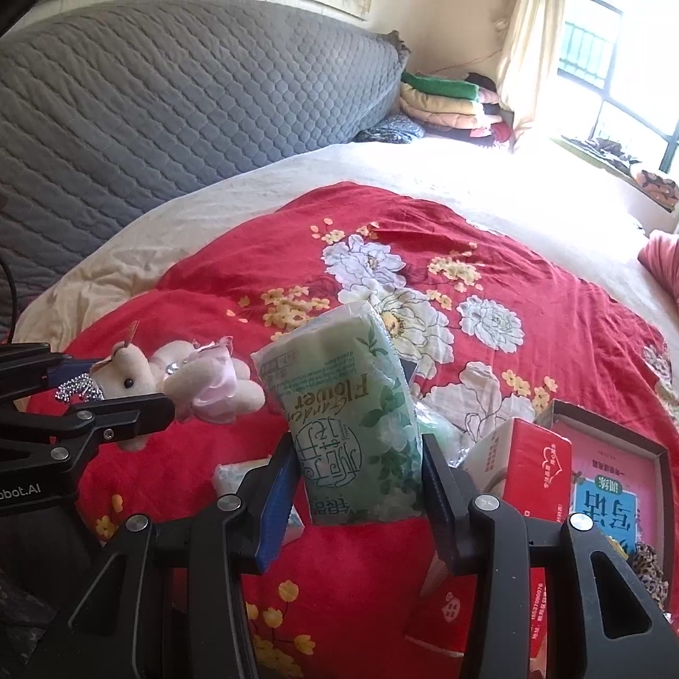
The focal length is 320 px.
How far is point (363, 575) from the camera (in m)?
0.214
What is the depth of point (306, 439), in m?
0.106
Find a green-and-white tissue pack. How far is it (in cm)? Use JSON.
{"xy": [337, 380], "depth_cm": 10.5}
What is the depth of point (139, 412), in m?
0.116
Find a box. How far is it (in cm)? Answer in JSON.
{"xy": [612, 458], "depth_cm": 29.5}
